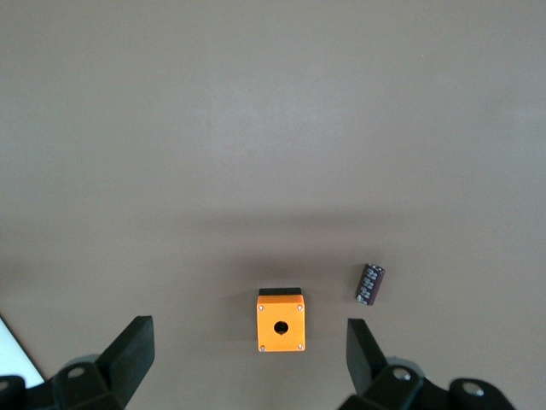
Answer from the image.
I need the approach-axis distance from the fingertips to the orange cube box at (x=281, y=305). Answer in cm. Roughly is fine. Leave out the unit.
32
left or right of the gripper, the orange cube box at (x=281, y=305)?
right
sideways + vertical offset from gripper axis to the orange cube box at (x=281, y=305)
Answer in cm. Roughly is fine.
right 2; down 13
